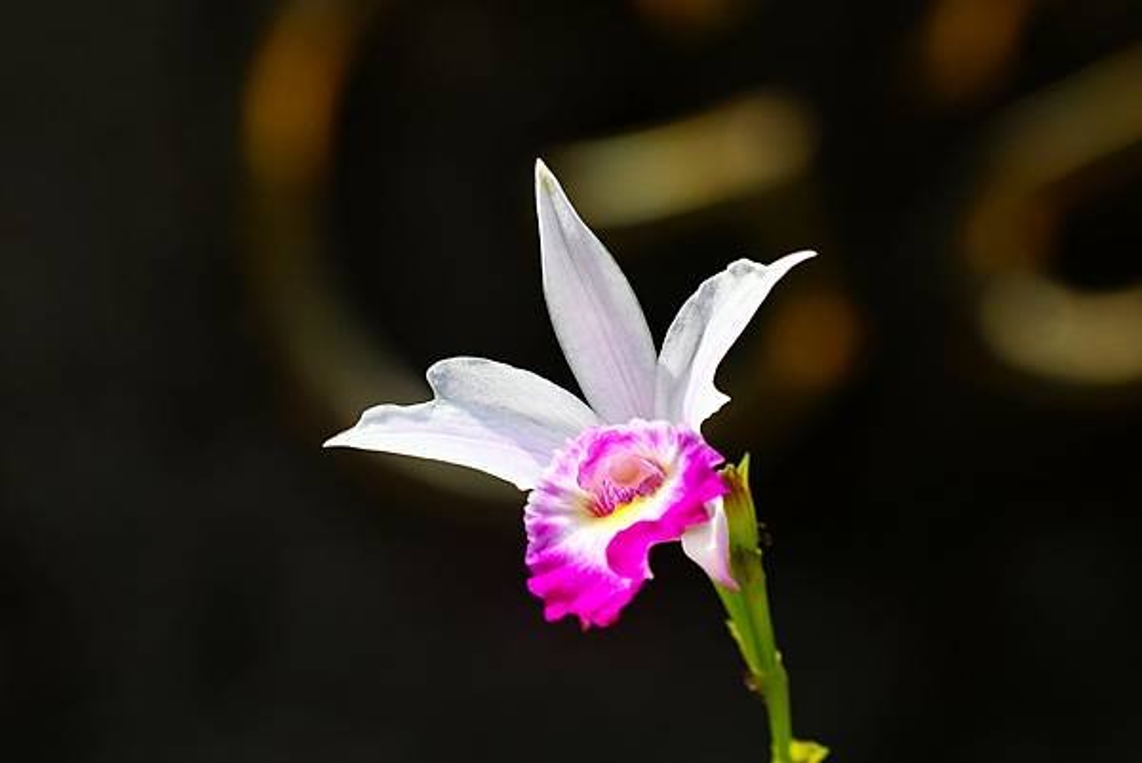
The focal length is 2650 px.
- From end to end, how long is the white petal near column 478, row 421? Roughly is fine. Reply in plain English.
- Approximately 4 cm.
- is the white petal near column 478, row 421 thinner than 3 cm across
- Yes.
- How much is the distance from the pink frilled lip near column 613, row 514 to the white petal near column 478, row 421? Roughly is fine. Reply in plain English.
- Just about 2 cm.
